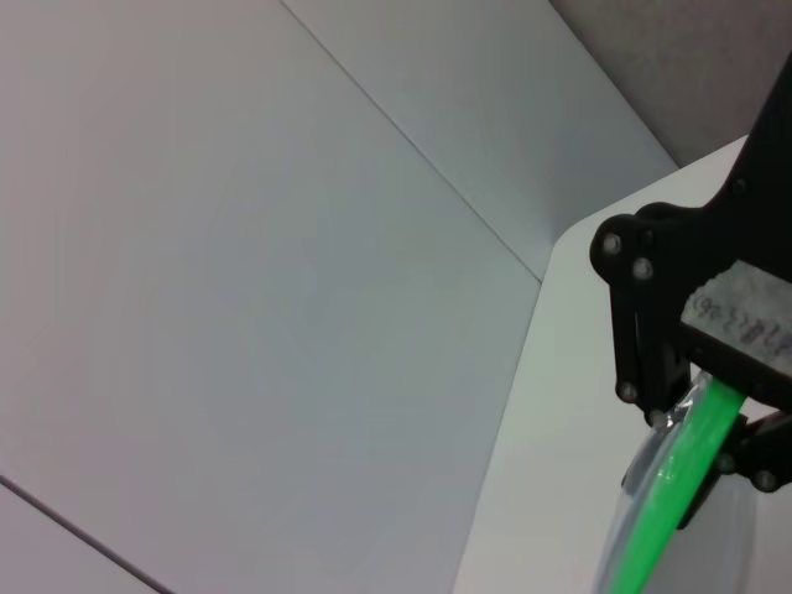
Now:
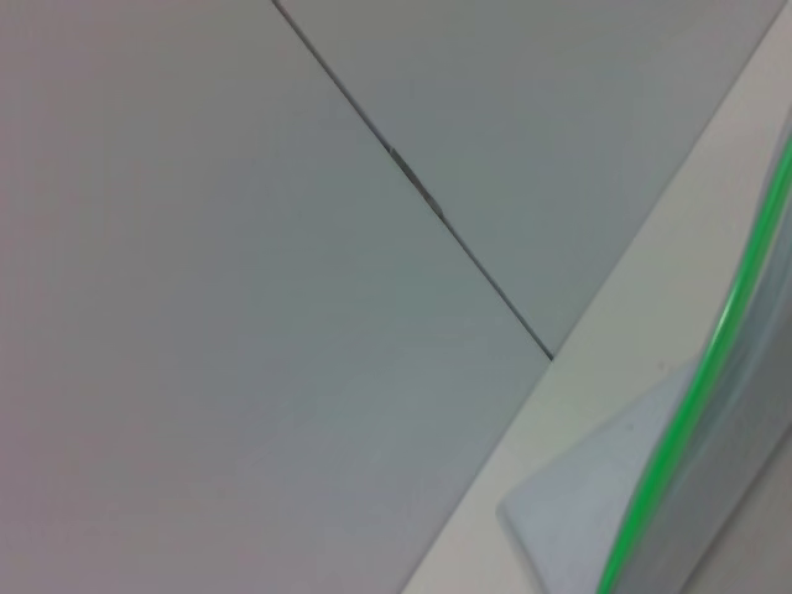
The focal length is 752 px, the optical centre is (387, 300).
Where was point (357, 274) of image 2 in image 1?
out of view
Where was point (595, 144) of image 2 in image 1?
[396, 482]
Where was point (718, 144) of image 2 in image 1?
[512, 437]
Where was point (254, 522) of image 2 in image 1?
out of view
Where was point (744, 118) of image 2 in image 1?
[528, 407]
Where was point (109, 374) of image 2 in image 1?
out of view
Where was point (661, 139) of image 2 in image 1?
[458, 451]
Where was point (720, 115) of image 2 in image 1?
[508, 403]
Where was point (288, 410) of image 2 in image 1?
out of view
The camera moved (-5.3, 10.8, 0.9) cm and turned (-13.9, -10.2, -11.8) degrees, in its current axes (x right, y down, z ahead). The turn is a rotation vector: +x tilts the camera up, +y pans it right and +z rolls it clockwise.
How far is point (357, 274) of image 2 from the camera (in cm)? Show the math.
In image 1: out of view, so can't triangulate
Depth by eye ≈ 39.0 cm
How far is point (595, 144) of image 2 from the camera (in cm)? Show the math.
In image 1: (396, 482)
Lens distortion: small
Without the rotation = (396, 482) rotated by (13.9, 10.2, 11.8) degrees = (511, 310)
Disparity in y = 310 - 144 = 166 px
Pixels from centre = 310 - 300 = 10 px
Depth = (focal length * move down - pixels from centre * move ahead) / disparity = (752 * 10.8 - 10 * 0.9) / 166 = (8121.6 - 9) / 166 = 8112.6 / 166 = 48.9 cm
